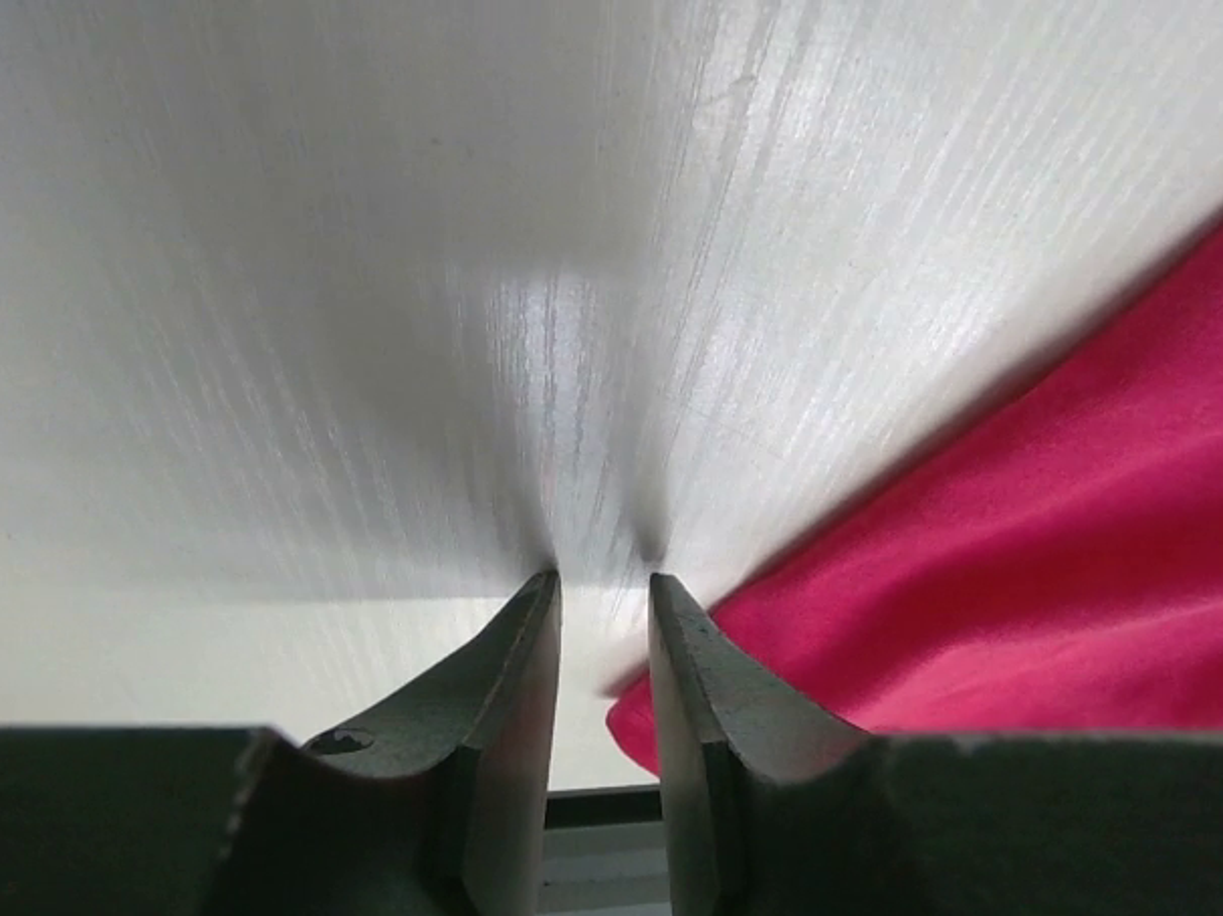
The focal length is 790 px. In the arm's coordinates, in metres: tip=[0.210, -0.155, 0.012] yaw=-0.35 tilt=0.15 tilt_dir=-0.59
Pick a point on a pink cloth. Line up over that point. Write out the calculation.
Pink cloth: at (1052, 576)
Going straight down, the gripper lands at: (601, 587)
Error right in the image ≈ 0.075 m
Error up in the image ≈ 0.014 m
Image right, in the arm's axes = (cos(yaw), sin(yaw)) = (cos(-0.35), sin(-0.35)) = (0.939, -0.343)
Image up, in the arm's axes = (-sin(yaw), cos(yaw)) = (0.343, 0.939)
Move = error right × image right + error up × image up = 0.075 × (0.939, -0.343) + 0.014 × (0.343, 0.939) = (0.075, -0.013) m
New position = tip + move = (0.210, -0.155) + (0.075, -0.013) = (0.285, -0.168) m
Length of the move = √(0.075² + (-0.013)²) = 0.076 m
Lined up before moving (within 0.02 m)? 0.076 ≥ 0.02, so no
